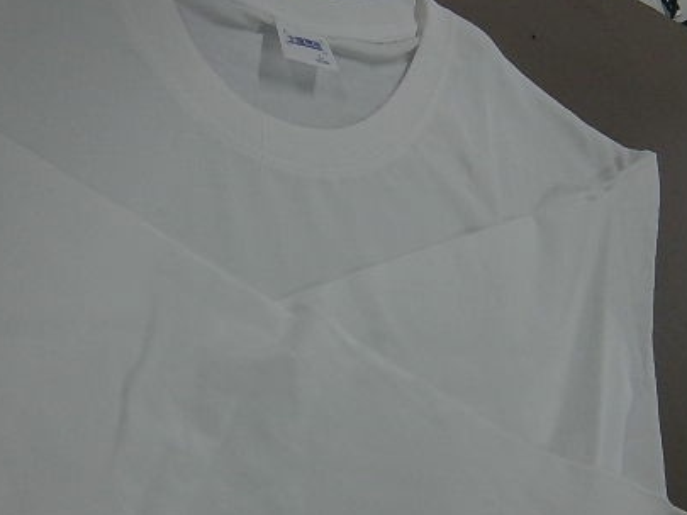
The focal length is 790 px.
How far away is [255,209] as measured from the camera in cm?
35.2

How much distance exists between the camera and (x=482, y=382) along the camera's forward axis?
0.401 m

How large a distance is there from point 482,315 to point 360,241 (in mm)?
82

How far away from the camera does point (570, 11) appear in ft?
1.771

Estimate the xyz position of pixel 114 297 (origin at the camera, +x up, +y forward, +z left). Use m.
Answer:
(-0.015, 0.306, 0.087)

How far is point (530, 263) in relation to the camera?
0.445 metres

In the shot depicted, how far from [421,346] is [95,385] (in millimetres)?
158

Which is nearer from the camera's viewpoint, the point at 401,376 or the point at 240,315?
the point at 240,315

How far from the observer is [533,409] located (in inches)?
16.31

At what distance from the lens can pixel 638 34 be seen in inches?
23.06

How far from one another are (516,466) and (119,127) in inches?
9.82

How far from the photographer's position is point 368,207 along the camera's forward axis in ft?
1.281

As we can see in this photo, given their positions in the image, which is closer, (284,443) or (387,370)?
(284,443)

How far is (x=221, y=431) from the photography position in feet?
1.036

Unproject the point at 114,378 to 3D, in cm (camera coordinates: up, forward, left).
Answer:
(-4.5, 29.8, 8.5)

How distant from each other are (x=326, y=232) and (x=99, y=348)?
4.70 inches

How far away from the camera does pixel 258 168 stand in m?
0.359

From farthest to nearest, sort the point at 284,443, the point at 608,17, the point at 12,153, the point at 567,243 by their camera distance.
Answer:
the point at 608,17 → the point at 567,243 → the point at 284,443 → the point at 12,153

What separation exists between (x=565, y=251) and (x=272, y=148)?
19.8 cm

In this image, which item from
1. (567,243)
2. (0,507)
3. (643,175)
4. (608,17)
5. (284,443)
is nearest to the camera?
(0,507)

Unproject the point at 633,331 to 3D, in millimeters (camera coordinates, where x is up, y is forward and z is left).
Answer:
(-45, 475, -177)

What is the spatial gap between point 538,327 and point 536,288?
2.3cm

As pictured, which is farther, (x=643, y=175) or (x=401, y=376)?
(x=643, y=175)
